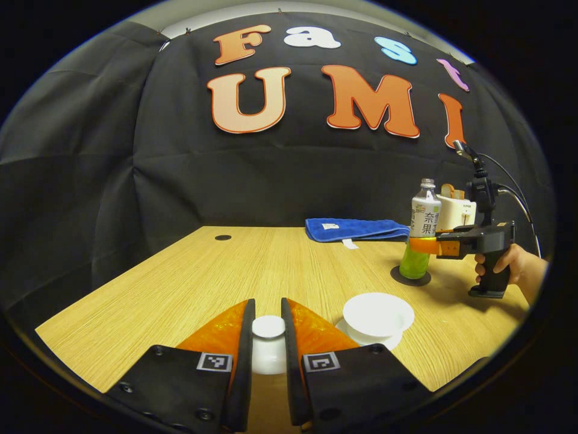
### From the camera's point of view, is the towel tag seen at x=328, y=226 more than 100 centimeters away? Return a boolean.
False

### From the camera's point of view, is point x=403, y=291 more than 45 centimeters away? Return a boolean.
False

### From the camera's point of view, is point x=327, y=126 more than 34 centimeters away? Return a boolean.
True

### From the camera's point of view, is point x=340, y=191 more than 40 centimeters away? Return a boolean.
True

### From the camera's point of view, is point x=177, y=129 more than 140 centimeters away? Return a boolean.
False

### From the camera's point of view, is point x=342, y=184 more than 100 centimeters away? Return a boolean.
False

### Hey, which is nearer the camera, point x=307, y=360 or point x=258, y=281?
Point x=307, y=360.

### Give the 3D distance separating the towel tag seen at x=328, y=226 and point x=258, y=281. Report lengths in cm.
Approx. 37.2 centimeters.

